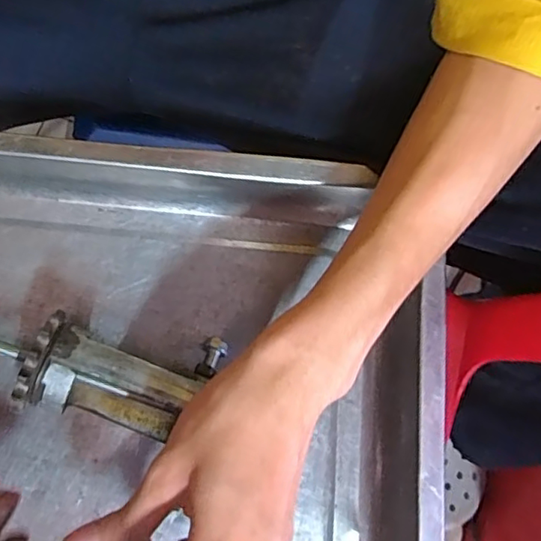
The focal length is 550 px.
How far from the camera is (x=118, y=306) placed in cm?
33.2

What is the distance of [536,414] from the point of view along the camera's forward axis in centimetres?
47.0

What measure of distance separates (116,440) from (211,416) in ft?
0.371

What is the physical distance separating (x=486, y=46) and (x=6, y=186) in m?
0.279

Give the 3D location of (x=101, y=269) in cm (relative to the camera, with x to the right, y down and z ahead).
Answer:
(-10.8, -0.1, 33.3)

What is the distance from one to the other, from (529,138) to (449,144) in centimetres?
4.1

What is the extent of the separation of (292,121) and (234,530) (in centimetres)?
23.0

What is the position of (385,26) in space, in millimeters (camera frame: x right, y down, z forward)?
(72, -162, 370)

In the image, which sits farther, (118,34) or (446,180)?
(118,34)

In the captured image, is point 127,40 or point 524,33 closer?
point 524,33

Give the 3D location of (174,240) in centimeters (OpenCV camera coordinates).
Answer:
(-6.4, -2.0, 34.3)

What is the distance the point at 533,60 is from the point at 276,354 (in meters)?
0.184

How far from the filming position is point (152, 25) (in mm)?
349

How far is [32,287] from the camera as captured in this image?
0.323m

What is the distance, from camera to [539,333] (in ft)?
1.020

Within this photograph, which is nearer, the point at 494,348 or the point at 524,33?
the point at 524,33

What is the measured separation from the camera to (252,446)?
236mm

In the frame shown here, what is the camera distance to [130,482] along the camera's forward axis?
12.71 inches

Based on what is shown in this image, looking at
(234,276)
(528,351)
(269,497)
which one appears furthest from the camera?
(234,276)

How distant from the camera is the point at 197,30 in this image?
0.357 metres

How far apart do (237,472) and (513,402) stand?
1.041 feet

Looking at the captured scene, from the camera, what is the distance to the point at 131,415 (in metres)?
0.320

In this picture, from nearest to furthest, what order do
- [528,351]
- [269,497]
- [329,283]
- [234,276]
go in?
[269,497] → [329,283] → [528,351] → [234,276]
